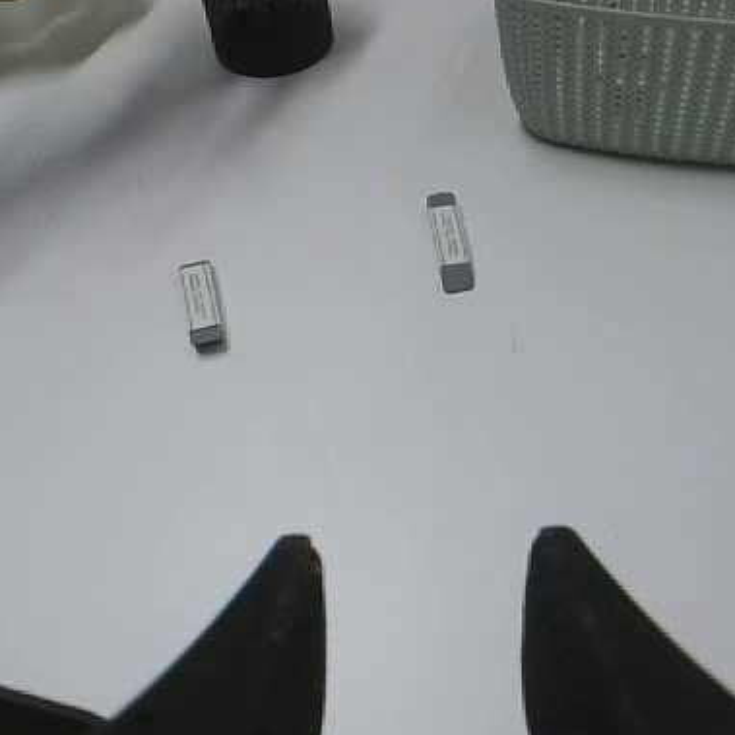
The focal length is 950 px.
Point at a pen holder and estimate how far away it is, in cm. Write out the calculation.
Location: (270, 28)
Endpoints: (210, 29), (332, 29)
Apparent size = 332 - 210 = 122 px
Actual size ≈ 7.1 cm
Depth = focal length × actual size / apparent size = 950 × 7.1 / 122 = 55.3 cm
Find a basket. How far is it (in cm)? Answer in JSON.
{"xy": [724, 72], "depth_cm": 44.6}
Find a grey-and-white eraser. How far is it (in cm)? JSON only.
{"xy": [452, 243], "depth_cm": 45.7}
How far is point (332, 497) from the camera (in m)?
0.39
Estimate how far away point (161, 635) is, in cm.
35.3
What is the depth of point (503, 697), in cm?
33.1
